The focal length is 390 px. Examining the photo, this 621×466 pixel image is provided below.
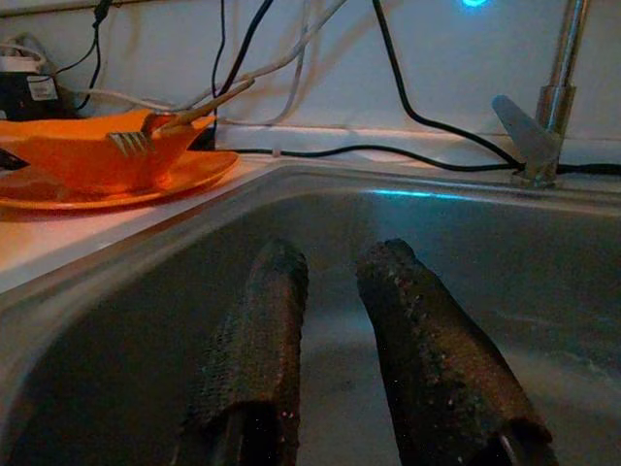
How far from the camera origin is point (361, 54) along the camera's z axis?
0.426 meters

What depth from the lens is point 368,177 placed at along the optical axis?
15.63 inches

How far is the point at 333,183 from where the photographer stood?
39.5cm

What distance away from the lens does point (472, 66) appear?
387 mm

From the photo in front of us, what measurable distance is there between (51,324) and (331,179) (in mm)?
281

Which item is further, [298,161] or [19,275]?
[298,161]

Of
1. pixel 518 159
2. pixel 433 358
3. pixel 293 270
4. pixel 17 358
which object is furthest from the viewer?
pixel 518 159

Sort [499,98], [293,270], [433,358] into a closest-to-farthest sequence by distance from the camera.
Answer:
[433,358] < [293,270] < [499,98]

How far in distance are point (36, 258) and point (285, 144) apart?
1.049 feet

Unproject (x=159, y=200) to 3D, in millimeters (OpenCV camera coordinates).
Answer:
(-133, -25, 349)

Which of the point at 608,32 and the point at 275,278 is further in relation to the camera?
the point at 608,32

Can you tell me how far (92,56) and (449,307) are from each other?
2.245 feet

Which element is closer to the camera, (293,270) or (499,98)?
(293,270)

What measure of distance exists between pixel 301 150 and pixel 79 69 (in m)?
0.398

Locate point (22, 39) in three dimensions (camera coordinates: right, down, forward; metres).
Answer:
(-0.477, -0.316, 0.650)

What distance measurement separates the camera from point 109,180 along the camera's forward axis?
339 mm

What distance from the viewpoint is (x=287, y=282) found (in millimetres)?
81

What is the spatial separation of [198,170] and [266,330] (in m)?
0.347

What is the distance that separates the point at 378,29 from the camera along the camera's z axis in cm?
40.9

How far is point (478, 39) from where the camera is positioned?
0.377 meters

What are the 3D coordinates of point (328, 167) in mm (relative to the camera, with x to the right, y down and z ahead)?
(22, -67, 428)

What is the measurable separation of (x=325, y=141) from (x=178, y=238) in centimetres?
26.1

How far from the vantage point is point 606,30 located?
344mm
